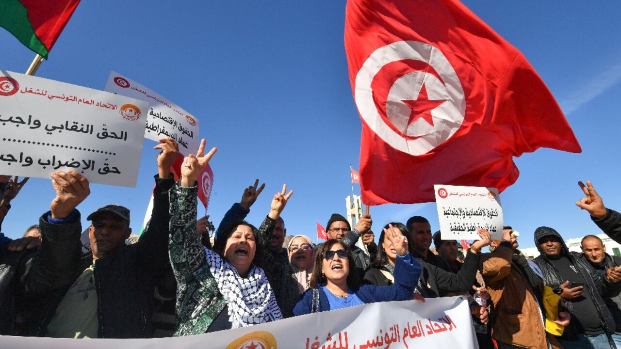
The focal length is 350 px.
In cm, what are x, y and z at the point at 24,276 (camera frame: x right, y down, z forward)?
(-167, 59, 203)

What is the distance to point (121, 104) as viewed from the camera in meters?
2.24

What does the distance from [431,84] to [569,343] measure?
3.37m

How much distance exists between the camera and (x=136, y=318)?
2.11 meters

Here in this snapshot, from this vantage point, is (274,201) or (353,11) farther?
(353,11)

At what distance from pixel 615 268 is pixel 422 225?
2.20 metres

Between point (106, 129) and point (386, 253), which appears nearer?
point (106, 129)

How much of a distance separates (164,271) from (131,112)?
1.09 meters

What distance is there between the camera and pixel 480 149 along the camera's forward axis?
4.25 meters

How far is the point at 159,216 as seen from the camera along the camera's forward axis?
2.26 metres

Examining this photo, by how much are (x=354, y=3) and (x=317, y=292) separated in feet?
11.6

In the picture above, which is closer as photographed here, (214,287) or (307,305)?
(214,287)

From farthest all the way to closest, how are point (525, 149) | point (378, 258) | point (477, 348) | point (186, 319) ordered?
1. point (525, 149)
2. point (378, 258)
3. point (477, 348)
4. point (186, 319)

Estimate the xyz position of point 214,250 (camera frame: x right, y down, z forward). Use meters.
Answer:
(-0.73, 0.58, 2.63)

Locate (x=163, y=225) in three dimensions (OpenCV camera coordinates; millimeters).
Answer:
(-974, 339, 2295)

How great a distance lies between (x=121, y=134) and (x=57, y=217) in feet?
1.99

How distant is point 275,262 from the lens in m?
2.86

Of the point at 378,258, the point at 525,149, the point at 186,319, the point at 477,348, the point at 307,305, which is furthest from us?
the point at 525,149

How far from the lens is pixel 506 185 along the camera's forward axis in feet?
14.1

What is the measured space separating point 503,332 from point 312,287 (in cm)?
230

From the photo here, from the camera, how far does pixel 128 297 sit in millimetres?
2152

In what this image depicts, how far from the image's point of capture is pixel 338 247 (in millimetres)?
2799

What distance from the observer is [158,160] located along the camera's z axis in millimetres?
2223
